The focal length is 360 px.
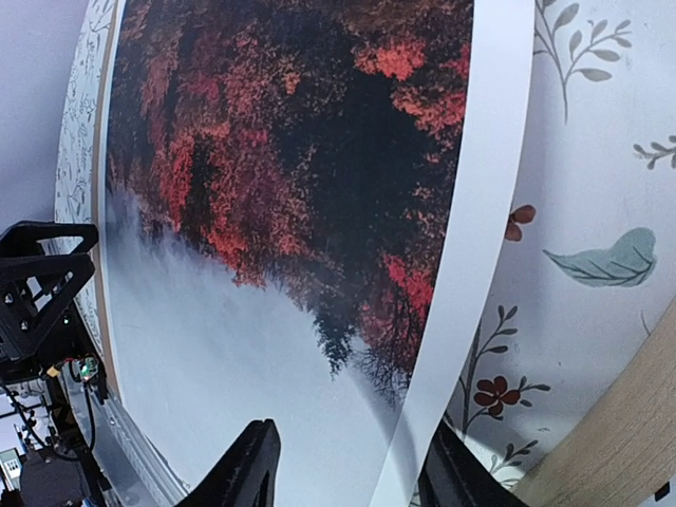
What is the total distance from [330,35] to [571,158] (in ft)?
0.268

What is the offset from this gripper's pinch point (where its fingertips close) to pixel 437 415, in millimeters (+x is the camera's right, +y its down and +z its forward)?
(27, -5, 1)

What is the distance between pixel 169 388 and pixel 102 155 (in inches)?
7.39

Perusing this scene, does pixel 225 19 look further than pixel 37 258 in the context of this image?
No

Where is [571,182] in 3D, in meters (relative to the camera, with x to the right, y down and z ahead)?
(0.055, -0.016, 0.072)

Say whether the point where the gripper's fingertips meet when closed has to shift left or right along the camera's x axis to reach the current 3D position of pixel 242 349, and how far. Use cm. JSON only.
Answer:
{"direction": "left", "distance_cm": 4.4}

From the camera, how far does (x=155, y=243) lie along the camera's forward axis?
0.622ft

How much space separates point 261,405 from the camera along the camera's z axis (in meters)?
0.149

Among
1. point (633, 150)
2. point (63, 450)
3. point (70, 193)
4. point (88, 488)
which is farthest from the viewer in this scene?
point (63, 450)

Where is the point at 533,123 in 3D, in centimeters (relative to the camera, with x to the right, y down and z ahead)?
(4.7, -3.1, 7.5)

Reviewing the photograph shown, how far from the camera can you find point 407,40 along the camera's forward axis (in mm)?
88

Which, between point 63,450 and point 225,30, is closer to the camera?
point 225,30

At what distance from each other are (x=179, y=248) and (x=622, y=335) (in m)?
0.186

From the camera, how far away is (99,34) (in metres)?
0.251

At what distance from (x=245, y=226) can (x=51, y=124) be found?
0.474 metres

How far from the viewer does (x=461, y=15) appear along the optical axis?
0.078 meters

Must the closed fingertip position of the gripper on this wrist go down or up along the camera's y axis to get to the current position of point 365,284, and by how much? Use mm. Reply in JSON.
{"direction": "up", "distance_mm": 43}

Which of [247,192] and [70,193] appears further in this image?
[70,193]

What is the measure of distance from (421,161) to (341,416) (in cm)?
8.9

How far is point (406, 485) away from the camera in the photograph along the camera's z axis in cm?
10.4

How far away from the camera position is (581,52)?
0.064 meters

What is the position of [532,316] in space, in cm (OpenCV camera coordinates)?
(4.9, 1.6, 8.1)

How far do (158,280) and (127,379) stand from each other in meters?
0.153

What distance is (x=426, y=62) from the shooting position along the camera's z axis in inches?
3.39

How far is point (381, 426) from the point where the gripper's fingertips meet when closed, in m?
0.020

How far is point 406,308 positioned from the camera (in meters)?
0.098

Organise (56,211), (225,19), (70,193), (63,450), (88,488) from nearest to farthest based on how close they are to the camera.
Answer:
(225,19), (70,193), (56,211), (88,488), (63,450)
